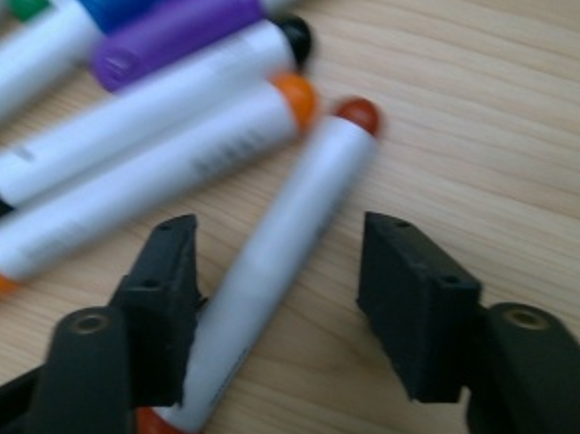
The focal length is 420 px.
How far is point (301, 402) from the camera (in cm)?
10.5
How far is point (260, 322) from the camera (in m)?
0.10
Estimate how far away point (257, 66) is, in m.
0.11
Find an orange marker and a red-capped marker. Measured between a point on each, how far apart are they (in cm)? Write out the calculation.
Orange marker: pixel (127, 190), depth ≈ 10.1 cm
Red-capped marker: pixel (274, 266), depth ≈ 9.8 cm
Gap in the image plane ≈ 3.9 cm
Depth gap = 10.1 − 9.8 = 0.3 cm
Straight-line distance = √(gap in the image plane² + depth gap²) = √(3.9² + 0.3²) = 3.9 cm
